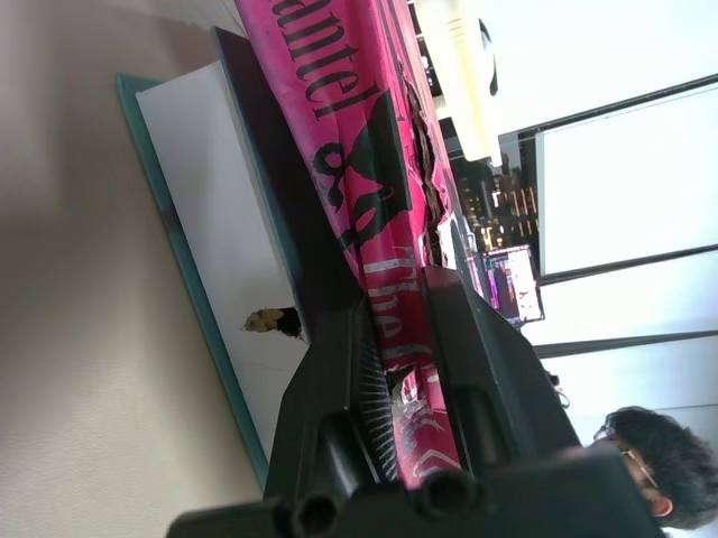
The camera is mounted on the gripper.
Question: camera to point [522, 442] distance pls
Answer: About 6.0 cm.

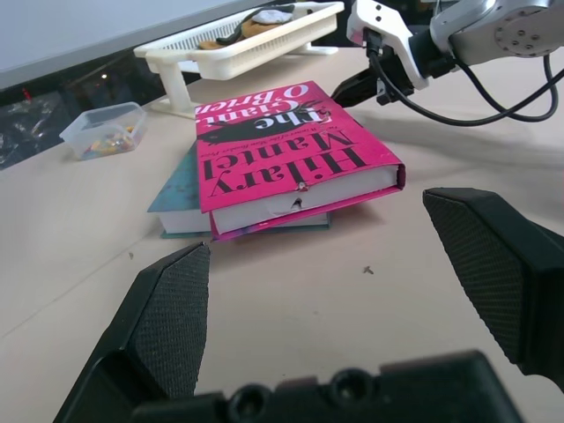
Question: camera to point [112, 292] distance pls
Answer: About 28.5 cm.

